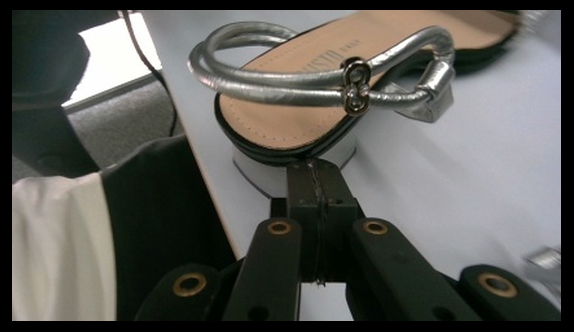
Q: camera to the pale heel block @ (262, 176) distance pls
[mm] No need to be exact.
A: The pale heel block @ (262, 176) sits 151 mm from the camera.
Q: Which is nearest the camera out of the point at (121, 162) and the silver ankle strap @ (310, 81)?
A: For the point at (121, 162) versus the silver ankle strap @ (310, 81), closer to the camera is the silver ankle strap @ (310, 81).
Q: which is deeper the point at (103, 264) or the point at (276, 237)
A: Between the point at (103, 264) and the point at (276, 237), the greater distance from the camera belongs to the point at (103, 264).
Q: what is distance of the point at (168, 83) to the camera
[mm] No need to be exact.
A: From the viewpoint of this photo, the point at (168, 83) is 192 mm away.
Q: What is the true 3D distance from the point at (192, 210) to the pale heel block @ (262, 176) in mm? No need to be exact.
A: The distance from the point at (192, 210) to the pale heel block @ (262, 176) is 112 mm.
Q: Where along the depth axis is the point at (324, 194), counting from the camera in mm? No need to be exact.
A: The range from the camera to the point at (324, 194) is 84 mm.
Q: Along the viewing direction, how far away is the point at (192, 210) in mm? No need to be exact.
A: From the lens, the point at (192, 210) is about 236 mm away.
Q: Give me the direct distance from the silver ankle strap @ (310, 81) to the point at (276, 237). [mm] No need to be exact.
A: The distance from the silver ankle strap @ (310, 81) to the point at (276, 237) is 46 mm.
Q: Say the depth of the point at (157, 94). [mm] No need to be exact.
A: Looking through the camera, the point at (157, 94) is about 1054 mm away.
